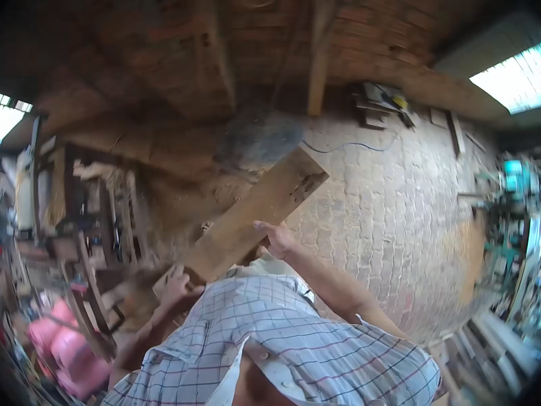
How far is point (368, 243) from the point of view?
4.760 feet

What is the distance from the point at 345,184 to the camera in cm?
141.7

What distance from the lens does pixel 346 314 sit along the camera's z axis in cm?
40.0

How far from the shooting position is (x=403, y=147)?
1432mm

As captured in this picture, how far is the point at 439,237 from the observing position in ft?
4.93

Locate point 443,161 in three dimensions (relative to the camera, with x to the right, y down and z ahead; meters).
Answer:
(1.675, -0.387, 1.473)

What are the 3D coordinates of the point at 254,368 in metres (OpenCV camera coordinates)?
(-0.018, 0.201, 0.194)

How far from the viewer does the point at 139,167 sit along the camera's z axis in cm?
130.4

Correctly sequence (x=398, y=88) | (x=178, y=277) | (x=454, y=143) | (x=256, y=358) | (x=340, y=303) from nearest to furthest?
(x=256, y=358) → (x=340, y=303) → (x=178, y=277) → (x=398, y=88) → (x=454, y=143)

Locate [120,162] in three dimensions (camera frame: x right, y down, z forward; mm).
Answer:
(-961, -253, 1071)

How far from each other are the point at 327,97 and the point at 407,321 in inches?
88.40

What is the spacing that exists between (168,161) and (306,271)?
1.20m

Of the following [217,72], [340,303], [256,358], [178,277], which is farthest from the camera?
[217,72]

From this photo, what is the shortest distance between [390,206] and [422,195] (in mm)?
412

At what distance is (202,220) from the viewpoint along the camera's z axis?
4.368 ft

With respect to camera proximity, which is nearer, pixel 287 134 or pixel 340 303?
pixel 340 303

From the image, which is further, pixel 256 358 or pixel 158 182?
pixel 158 182

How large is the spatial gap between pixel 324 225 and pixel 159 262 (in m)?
1.21

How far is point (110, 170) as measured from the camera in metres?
1.07

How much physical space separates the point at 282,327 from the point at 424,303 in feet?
7.45

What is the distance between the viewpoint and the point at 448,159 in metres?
1.47

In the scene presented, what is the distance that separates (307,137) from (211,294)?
1251 mm

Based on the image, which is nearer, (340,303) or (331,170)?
(340,303)
